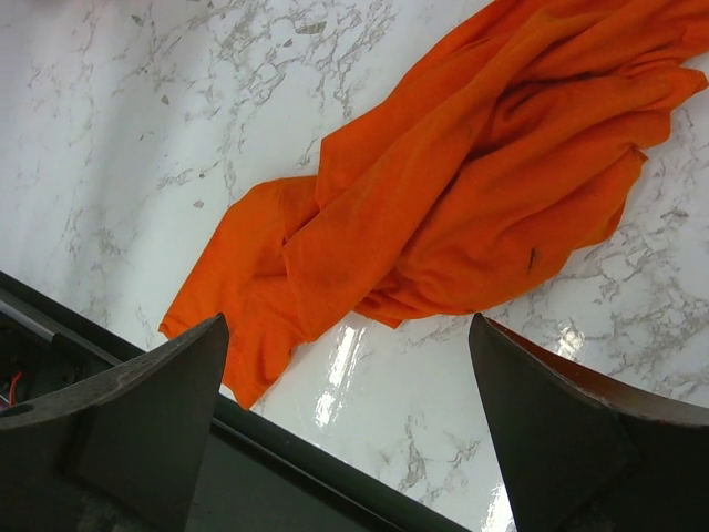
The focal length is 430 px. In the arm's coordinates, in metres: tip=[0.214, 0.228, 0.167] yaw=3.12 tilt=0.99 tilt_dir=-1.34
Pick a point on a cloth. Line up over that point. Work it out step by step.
Cloth: pixel (447, 202)
Where the gripper would land: (426, 314)
Gap right in the picture ≈ 0.022 m
Gap up in the picture ≈ 0.061 m
Picture right, in the arm's axes = (cos(yaw), sin(yaw)) = (cos(3.12), sin(3.12)) = (-1.000, 0.022)
Picture up, in the arm's axes = (-sin(yaw), cos(yaw)) = (-0.022, -1.000)
Move = gap right * picture right + gap up * picture up = 0.022 * (-1.000, 0.022) + 0.061 * (-0.022, -1.000) = (-0.023, -0.061) m
Target = tip + move = (0.214, 0.228) + (-0.023, -0.061) = (0.191, 0.167) m
Distance to move = sqrt((-0.023)^2 + (-0.061)^2) = 0.065 m
Lined up before moving (within 0.02 m)? 0.065 >= 0.02, so no
